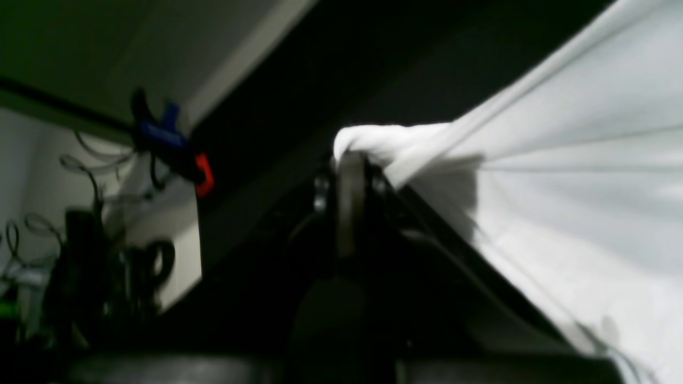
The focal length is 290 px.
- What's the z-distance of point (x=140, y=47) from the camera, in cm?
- approx. 38.0 cm
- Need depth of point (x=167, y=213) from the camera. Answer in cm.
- approx. 44.8 cm
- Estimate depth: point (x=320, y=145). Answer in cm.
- approx. 28.6 cm
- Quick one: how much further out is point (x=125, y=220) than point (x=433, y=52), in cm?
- approx. 30.4 cm
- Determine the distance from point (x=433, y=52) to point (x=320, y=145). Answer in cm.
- approx. 12.8 cm
